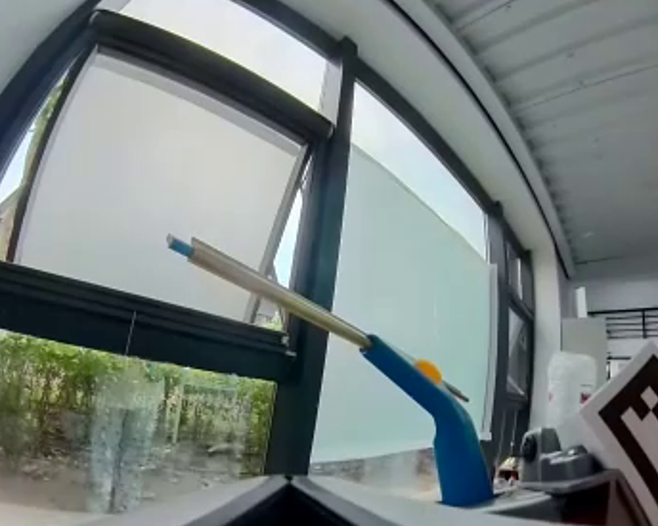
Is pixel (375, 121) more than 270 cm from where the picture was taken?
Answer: No
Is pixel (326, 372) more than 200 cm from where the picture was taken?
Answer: No
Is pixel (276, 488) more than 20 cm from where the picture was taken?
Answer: No
